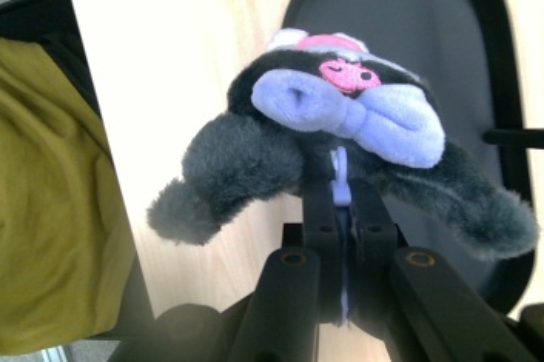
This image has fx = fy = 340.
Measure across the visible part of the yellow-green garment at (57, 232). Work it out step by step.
Real size ≈ 32.0 cm
Opposite edges: (57, 67), (57, 344)
Size in pixels = 344 - 67 = 277 px
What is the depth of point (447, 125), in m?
0.252
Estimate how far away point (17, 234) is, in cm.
32.3
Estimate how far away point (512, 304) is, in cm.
24.5
